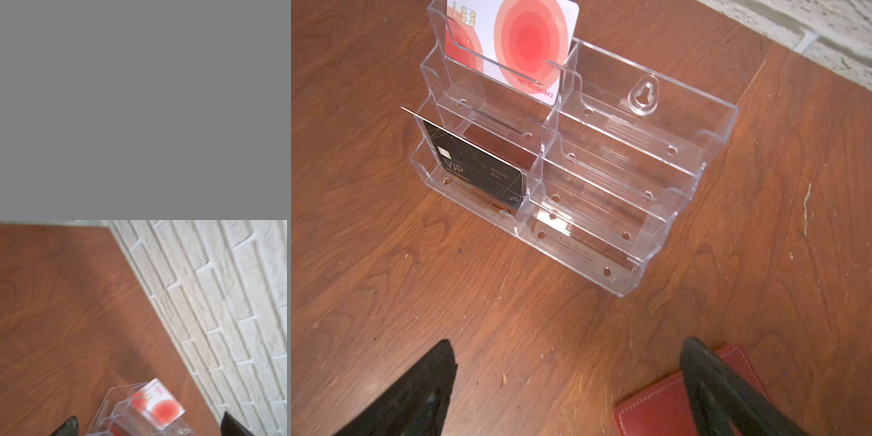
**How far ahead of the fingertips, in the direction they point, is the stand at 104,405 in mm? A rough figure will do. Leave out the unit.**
132

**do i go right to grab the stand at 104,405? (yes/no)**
no

